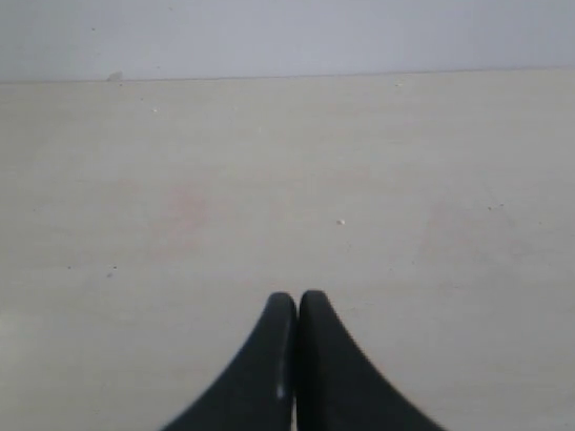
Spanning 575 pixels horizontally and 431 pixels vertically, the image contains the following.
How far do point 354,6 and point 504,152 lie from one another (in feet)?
0.840

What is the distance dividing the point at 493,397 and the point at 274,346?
0.252 metres

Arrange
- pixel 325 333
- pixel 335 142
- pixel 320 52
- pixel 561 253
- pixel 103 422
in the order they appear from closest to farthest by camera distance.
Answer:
pixel 325 333 < pixel 103 422 < pixel 561 253 < pixel 335 142 < pixel 320 52

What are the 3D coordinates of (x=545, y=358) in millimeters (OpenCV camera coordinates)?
(157, 87, 318)

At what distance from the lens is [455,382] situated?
307 millimetres

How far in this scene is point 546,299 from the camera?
356mm

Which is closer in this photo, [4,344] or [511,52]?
[4,344]

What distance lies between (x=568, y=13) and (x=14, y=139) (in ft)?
2.171

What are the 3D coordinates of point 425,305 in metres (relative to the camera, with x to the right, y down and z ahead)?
(0.094, 0.061, 0.355)

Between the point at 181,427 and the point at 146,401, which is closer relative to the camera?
the point at 181,427

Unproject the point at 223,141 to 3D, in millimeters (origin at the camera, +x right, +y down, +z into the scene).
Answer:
(-67, -78, 544)

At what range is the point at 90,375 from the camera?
31.9 centimetres

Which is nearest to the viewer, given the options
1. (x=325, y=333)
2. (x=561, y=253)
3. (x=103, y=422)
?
(x=325, y=333)

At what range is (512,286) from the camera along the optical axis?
367 millimetres

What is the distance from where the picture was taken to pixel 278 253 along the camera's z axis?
400mm

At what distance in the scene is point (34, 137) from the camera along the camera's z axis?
0.557 m

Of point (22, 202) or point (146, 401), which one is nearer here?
point (146, 401)

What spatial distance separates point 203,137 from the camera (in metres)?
0.551

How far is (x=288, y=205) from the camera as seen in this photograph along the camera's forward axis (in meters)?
0.450

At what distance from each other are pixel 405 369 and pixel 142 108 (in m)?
0.438

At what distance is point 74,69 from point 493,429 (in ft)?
2.002

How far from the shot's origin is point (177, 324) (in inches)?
13.70

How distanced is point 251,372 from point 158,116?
1.798ft
